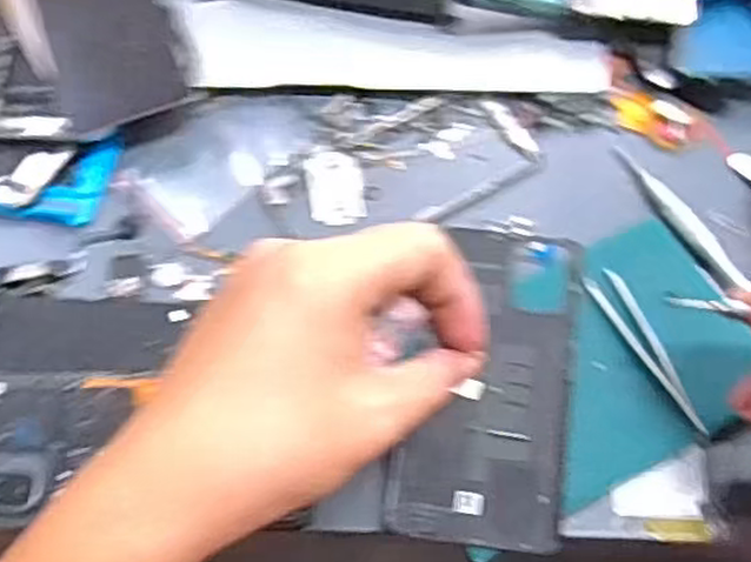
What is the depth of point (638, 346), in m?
0.37
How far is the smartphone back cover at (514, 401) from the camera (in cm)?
37.7
